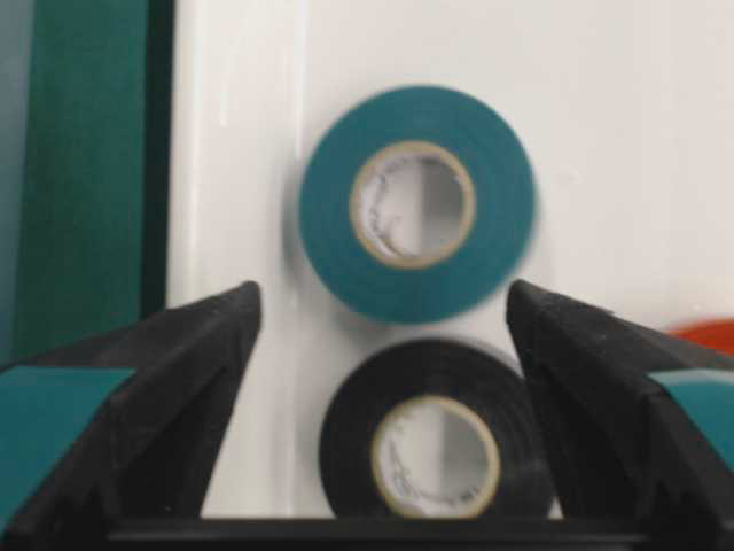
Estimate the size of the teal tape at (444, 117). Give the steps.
True size ~ 6.7 cm
Opposite edges: (416, 87), (416, 321)
Apparent size = 321 - 87 = 234 px
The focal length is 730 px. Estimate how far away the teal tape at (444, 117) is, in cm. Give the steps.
Depth = focal length * true size / apparent size = 730 * 6.7 / 234 = 20.9 cm
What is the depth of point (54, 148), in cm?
26.2
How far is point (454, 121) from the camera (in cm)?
20.3
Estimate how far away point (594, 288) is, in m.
0.211
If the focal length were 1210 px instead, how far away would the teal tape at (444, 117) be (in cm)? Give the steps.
Depth = focal length * true size / apparent size = 1210 * 6.7 / 234 = 34.6 cm
